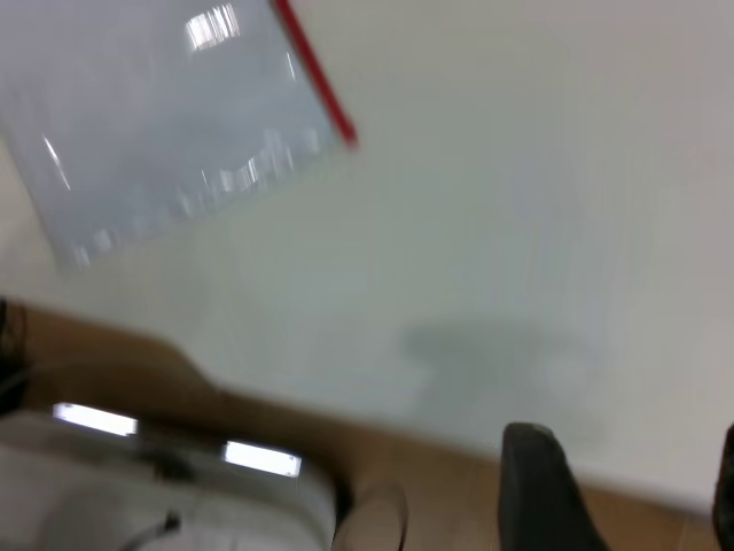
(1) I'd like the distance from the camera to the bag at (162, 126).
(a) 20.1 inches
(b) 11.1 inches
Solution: a
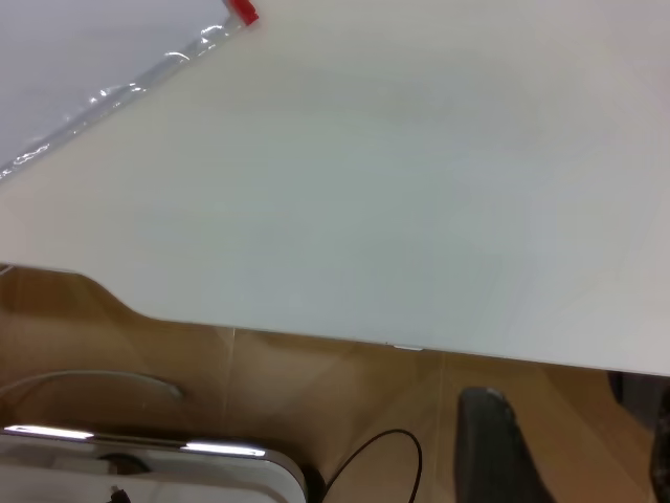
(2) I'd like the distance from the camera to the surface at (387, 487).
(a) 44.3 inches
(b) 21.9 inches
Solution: a
